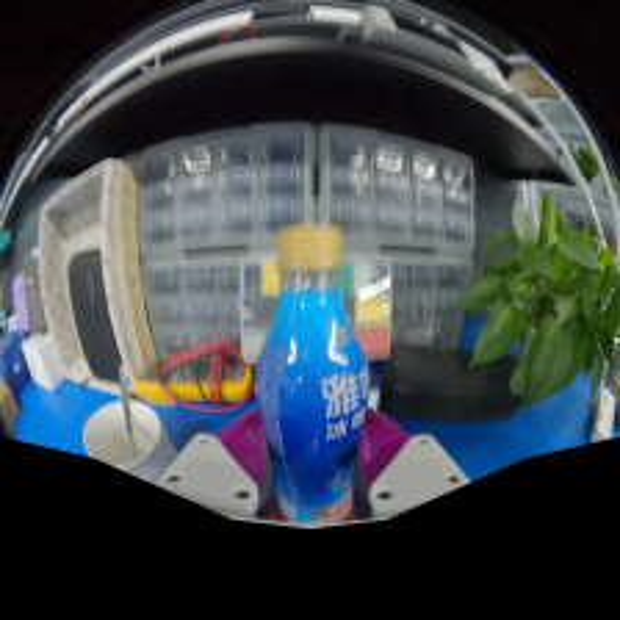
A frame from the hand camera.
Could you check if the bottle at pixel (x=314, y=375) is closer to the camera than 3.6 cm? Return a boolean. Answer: false
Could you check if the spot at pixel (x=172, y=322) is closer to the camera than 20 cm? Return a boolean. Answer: false
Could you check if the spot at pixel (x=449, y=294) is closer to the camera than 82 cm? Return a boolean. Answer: true
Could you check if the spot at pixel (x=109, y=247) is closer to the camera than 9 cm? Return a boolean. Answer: false
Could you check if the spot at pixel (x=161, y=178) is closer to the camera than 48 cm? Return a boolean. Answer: true
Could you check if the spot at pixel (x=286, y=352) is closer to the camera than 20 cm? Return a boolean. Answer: true
